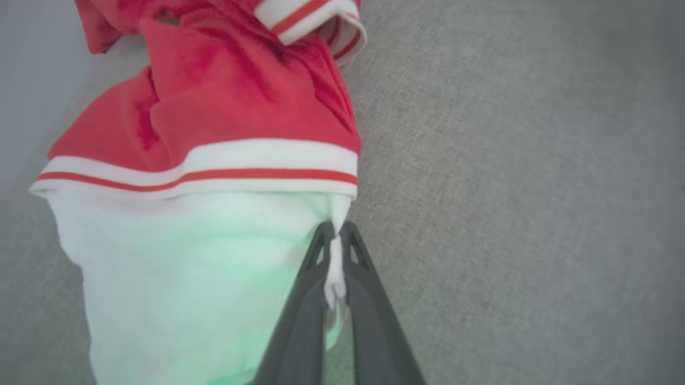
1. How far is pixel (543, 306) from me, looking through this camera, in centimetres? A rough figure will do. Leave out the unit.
14
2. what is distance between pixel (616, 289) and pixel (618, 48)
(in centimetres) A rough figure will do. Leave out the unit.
19
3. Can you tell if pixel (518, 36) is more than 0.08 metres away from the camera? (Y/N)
Y
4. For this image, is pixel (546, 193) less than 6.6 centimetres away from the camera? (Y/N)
N
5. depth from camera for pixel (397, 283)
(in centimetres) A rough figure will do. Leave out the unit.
13
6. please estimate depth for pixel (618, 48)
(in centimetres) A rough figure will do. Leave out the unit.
20
